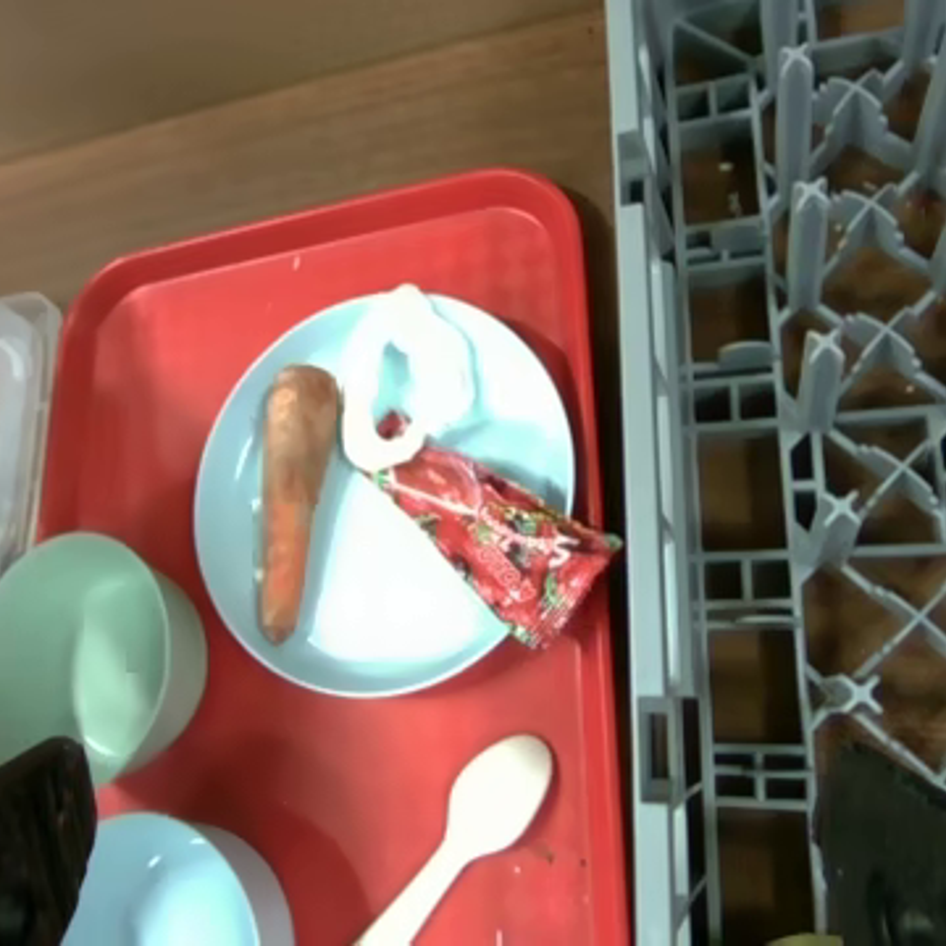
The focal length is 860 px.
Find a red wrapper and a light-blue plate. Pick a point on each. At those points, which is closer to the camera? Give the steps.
Red wrapper: pixel (529, 555), depth ≈ 34.0 cm
Light-blue plate: pixel (395, 631), depth ≈ 37.8 cm
Comparison: 34.0 < 37.8
Closer to the camera: red wrapper
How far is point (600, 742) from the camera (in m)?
0.328
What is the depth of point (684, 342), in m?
0.344
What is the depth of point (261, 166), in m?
0.481
